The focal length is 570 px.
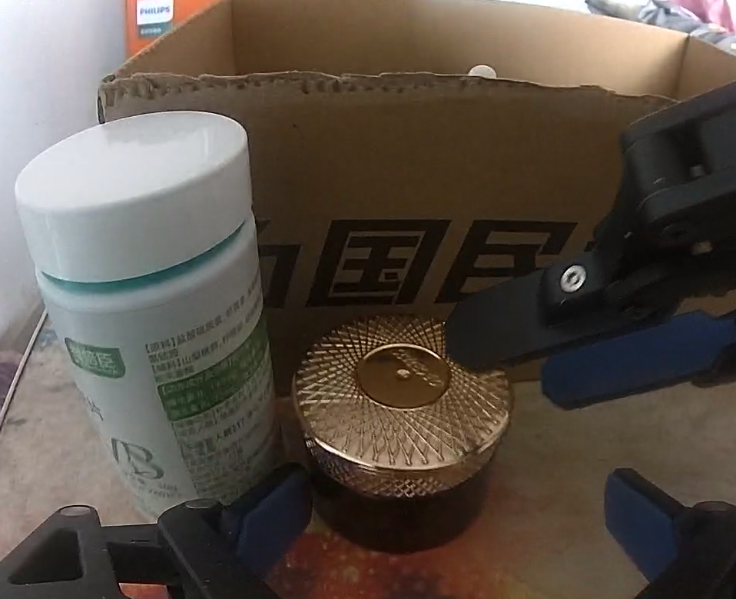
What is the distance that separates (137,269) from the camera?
3.85 inches

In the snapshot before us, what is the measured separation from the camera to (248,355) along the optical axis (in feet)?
0.418

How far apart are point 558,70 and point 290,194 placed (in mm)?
257

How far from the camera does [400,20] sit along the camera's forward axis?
310 millimetres

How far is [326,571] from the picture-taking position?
14.4cm

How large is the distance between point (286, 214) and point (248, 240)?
3.5 cm

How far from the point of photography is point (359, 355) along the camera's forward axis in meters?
0.147

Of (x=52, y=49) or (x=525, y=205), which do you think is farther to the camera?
(x=52, y=49)

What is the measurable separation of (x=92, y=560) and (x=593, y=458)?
0.154 meters

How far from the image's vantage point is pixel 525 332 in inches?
4.48

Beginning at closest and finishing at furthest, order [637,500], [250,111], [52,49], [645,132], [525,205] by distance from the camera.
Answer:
[645,132]
[637,500]
[250,111]
[525,205]
[52,49]

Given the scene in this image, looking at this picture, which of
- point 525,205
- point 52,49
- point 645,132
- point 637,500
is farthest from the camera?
point 52,49

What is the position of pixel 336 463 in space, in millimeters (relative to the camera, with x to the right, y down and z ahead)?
(-8, 36, 126)

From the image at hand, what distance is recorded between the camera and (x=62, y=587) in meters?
0.067

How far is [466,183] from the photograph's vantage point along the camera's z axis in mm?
150

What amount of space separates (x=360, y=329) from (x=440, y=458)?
4.9 cm

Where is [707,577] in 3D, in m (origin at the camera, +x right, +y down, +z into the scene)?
(0.047, 0.039, 0.065)

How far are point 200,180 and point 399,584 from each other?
0.369ft

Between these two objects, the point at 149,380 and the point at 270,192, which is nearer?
the point at 149,380

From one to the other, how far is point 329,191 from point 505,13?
23.3 cm

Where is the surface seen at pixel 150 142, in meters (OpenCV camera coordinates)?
(-0.045, -0.032, 0.111)

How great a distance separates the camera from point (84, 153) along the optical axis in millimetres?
109
